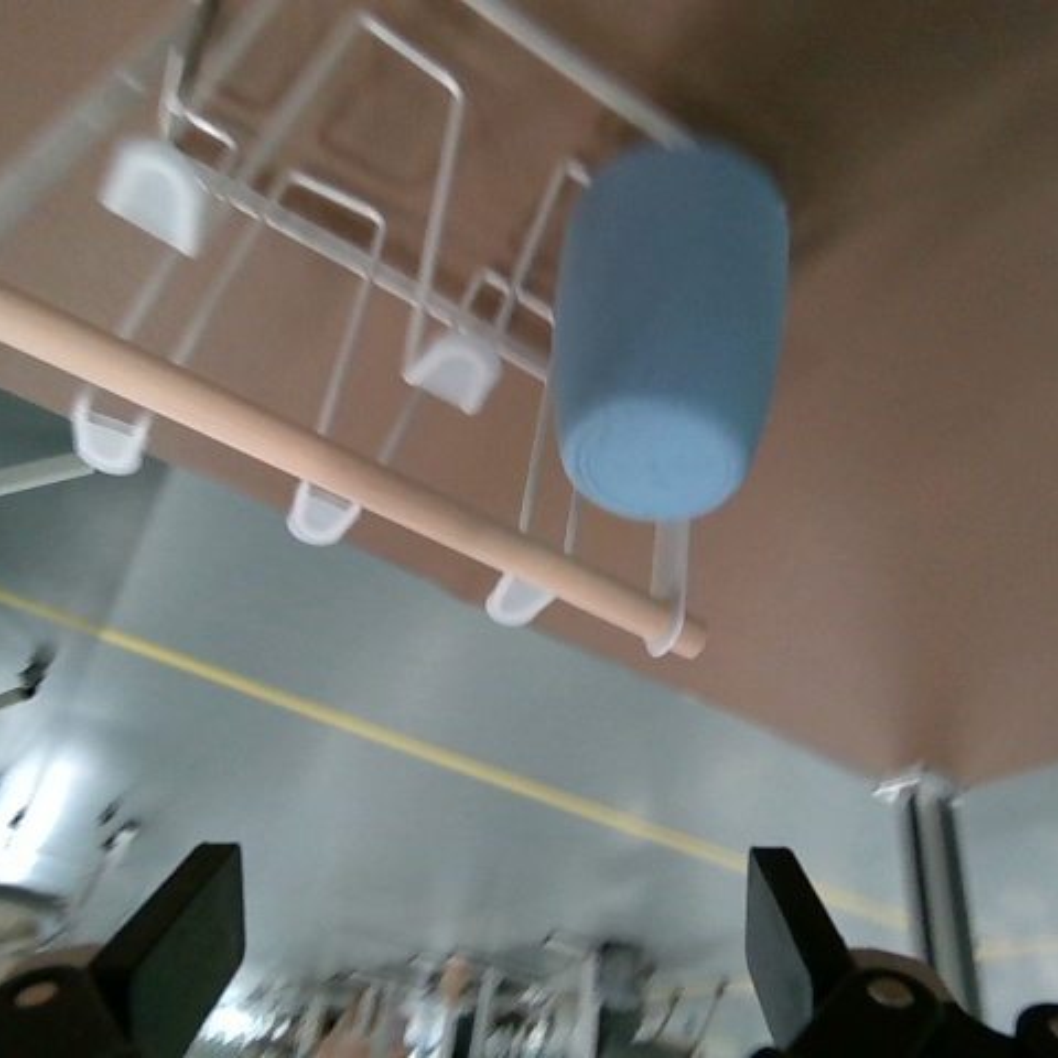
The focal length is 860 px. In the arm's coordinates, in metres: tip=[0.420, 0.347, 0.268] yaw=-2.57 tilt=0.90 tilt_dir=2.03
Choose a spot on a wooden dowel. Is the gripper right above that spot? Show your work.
Wooden dowel: pixel (261, 419)
Where the gripper would land: (606, 186)
Gap right in the image ≈ -0.082 m
Gap up in the image ≈ -0.001 m
Image right, in the arm's axes = (cos(yaw), sin(yaw)) = (cos(-2.57), sin(-2.57)) = (-0.841, -0.541)
Image up, in the arm's axes = (-sin(yaw), cos(yaw)) = (0.541, -0.841)
Move = gap right × image right + gap up × image up = -0.082 × (-0.841, -0.541) + (-0.001) × (0.541, -0.841) = (0.068, 0.045) m
New position = tip + move = (0.420, 0.347) + (0.068, 0.045) = (0.488, 0.392) m
Distance to move = √(0.068² + 0.045²) = 0.082 m
Lined up (within 0.02 m)? 0.082 ≥ 0.02, so no
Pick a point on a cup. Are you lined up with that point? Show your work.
Cup: pixel (668, 329)
Where the gripper would land: (606, 186)
Gap right in the image ≈ 0.025 m
Gap up in the image ≈ 0.000 m
Image right, in the arm's axes = (cos(yaw), sin(yaw)) = (cos(-2.57), sin(-2.57)) = (-0.841, -0.541)
Image up, in the arm's axes = (-sin(yaw), cos(yaw)) = (0.541, -0.841)
Move = gap right × image right + gap up × image up = 0.025 × (-0.841, -0.541) + 0.000 × (0.541, -0.841) = (-0.021, -0.014) m
New position = tip + move = (0.420, 0.347) + (-0.021, -0.014) = (0.399, 0.333) m
Distance to move = √((-0.021)² + (-0.014)²) = 0.025 m
Lined up (within 0.02 m)? 0.025 ≥ 0.02, so no
